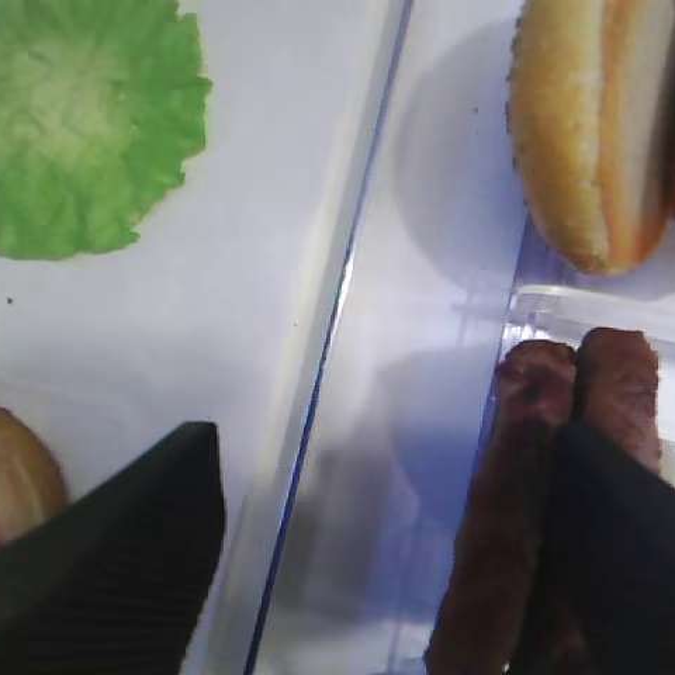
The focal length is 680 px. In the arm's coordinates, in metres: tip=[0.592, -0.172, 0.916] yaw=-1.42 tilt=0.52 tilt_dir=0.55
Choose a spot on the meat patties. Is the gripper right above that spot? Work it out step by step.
Meat patties: at (535, 494)
Spot straight below the gripper: (455, 424)
Gap right in the picture ≈ 0.024 m
Gap up in the picture ≈ -0.007 m
Picture right, in the arm's axes = (cos(yaw), sin(yaw)) = (cos(-1.42), sin(-1.42)) = (0.150, -0.989)
Picture up, in the arm's axes = (-sin(yaw), cos(yaw)) = (0.989, 0.150)
Move = gap right × picture right + gap up × picture up = 0.024 × (0.150, -0.989) + (-0.007) × (0.989, 0.150) = (-0.003, -0.025) m
New position = tip + move = (0.592, -0.172) + (-0.003, -0.025) = (0.589, -0.197) m
Distance to move = √((-0.003)² + (-0.025)²) = 0.025 m
Lined up (within 0.02 m)? 0.025 ≥ 0.02, so no
